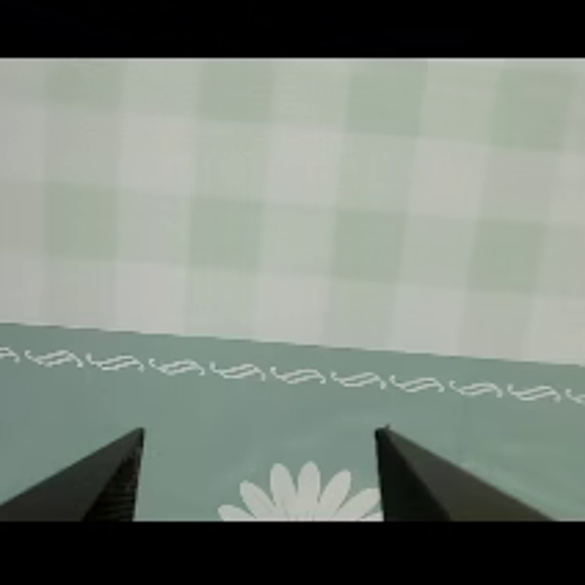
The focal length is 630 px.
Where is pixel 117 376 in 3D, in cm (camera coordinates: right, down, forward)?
(-10.2, 4.9, 36.3)

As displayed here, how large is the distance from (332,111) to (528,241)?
13.6 cm

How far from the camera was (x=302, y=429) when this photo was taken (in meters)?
0.379

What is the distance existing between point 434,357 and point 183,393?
15.1 cm

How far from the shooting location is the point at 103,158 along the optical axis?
1.124ft

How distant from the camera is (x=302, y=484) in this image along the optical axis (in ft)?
1.259

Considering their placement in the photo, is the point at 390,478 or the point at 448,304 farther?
the point at 448,304

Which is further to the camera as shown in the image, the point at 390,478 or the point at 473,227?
the point at 473,227

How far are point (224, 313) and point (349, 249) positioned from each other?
80 millimetres

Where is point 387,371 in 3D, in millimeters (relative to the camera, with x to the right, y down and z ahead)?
(57, 47, 380)

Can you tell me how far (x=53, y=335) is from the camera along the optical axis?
0.355 m

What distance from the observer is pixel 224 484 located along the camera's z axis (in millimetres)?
379

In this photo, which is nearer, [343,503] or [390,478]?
[390,478]

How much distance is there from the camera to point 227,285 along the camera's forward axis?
0.361m

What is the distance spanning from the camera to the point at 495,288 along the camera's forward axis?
0.380 meters

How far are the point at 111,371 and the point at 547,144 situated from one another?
279mm

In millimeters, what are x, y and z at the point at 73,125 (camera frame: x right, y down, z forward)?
(-118, -90, 338)

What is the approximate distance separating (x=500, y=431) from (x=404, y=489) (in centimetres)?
24.5

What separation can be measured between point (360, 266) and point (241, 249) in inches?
2.71

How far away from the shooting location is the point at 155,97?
340 millimetres

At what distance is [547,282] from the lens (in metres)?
0.383
